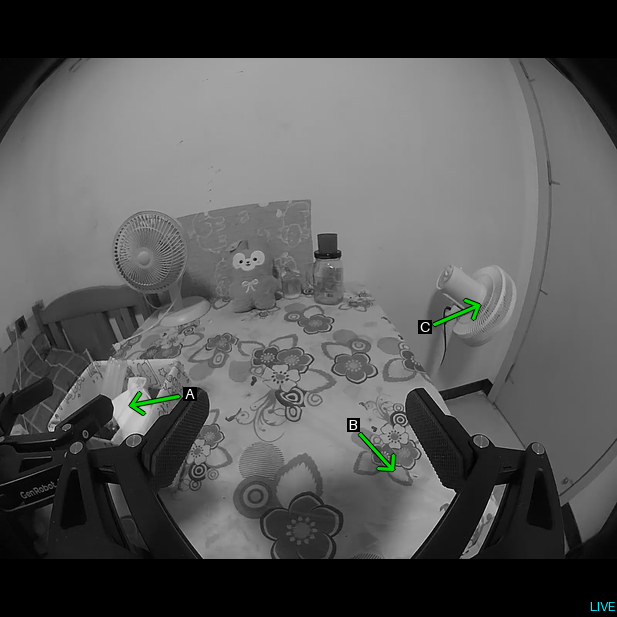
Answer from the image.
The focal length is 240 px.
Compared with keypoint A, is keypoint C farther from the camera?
yes

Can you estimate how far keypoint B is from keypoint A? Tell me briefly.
It's about 346mm.

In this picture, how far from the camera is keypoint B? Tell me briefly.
234mm from the camera.

